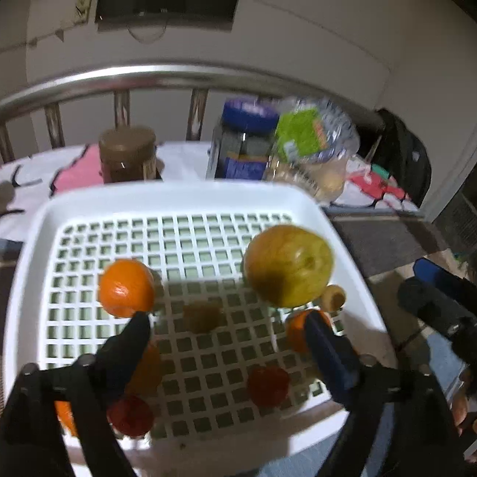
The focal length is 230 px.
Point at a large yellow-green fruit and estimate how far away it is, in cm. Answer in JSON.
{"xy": [287, 260], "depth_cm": 14.4}
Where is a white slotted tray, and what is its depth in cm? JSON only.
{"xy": [192, 232], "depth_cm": 22.2}
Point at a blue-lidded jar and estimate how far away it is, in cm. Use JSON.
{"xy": [243, 141], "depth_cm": 21.6}
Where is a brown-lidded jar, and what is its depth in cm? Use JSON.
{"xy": [126, 148], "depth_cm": 21.2}
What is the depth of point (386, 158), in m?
0.515
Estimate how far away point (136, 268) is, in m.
0.143
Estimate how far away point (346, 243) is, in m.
0.279
